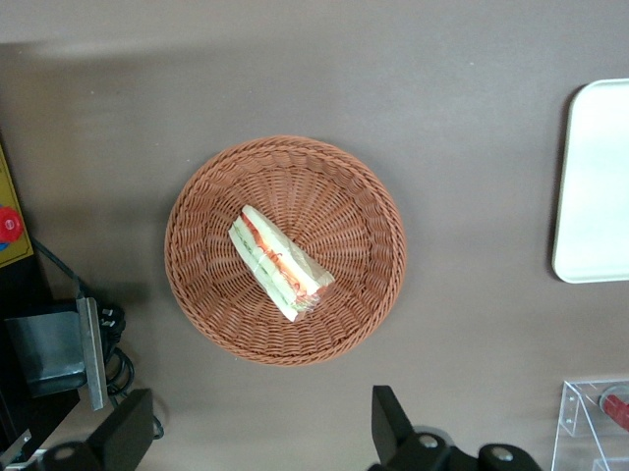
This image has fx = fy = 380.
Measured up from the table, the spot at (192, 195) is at 0.05 m.
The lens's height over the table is 0.49 m.
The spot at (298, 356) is 0.05 m above the table.
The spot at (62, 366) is 0.07 m above the table.
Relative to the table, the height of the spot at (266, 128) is 0.00 m.
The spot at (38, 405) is 0.08 m above the table.
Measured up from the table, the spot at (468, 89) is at 0.00 m.
